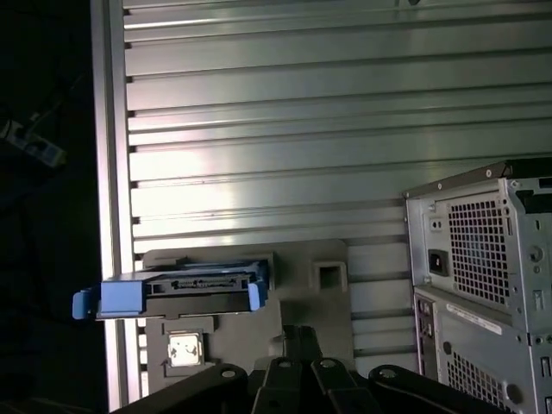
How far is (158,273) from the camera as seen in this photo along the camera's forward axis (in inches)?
10.29

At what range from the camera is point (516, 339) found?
8.04 inches

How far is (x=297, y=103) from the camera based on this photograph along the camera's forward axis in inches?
14.96

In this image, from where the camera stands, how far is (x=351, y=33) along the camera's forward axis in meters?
0.383

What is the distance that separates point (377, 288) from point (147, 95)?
1.088 feet

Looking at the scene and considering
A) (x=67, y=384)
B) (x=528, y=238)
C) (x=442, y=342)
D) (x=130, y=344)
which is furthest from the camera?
(x=67, y=384)

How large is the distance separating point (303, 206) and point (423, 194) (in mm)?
122

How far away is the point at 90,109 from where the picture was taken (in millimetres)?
1229

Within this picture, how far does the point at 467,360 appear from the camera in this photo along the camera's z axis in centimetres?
26.2

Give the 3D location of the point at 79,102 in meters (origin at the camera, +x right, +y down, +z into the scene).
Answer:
(-0.715, -0.399, 1.230)

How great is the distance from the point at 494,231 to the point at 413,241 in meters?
0.121

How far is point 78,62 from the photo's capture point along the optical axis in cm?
124.0

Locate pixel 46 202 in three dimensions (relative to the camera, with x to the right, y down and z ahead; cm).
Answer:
(-82.1, -3.4, 120.5)

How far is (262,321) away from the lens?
1.181 feet

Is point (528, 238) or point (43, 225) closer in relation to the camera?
point (528, 238)

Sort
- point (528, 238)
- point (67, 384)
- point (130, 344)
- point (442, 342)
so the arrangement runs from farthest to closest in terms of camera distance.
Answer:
point (67, 384) → point (130, 344) → point (442, 342) → point (528, 238)

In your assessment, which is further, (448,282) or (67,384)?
(67,384)

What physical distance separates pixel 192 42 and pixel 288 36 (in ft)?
0.357

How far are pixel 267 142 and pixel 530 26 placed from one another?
12.79 inches

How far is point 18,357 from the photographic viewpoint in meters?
1.182

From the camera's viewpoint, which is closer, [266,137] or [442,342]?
[442,342]

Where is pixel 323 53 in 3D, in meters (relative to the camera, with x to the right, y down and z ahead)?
(0.054, -0.178, 0.382)

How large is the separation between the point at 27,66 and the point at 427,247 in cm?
149.8
